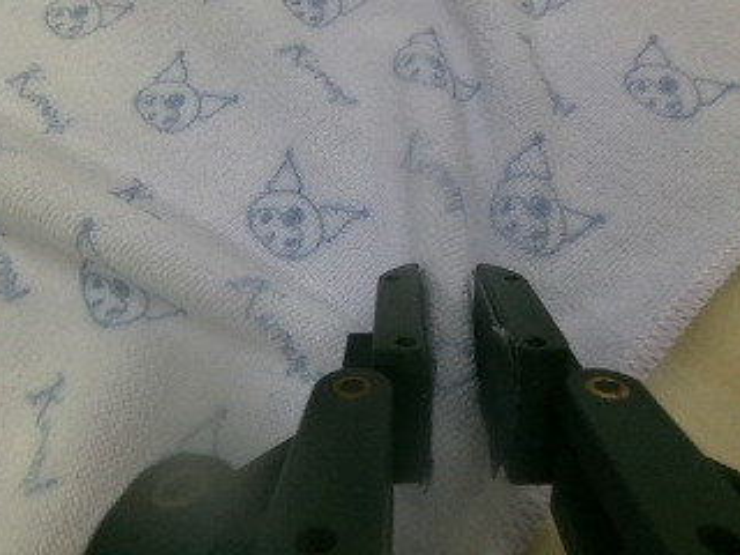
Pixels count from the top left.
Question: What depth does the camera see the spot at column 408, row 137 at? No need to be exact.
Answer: 5 in.

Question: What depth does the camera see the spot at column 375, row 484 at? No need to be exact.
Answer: 2 in.

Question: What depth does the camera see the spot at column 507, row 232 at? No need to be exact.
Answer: 4 in.

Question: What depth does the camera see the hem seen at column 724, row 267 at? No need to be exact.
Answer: 4 in.

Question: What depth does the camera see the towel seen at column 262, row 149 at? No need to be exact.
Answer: 5 in.

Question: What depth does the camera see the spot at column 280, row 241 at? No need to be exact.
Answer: 5 in.

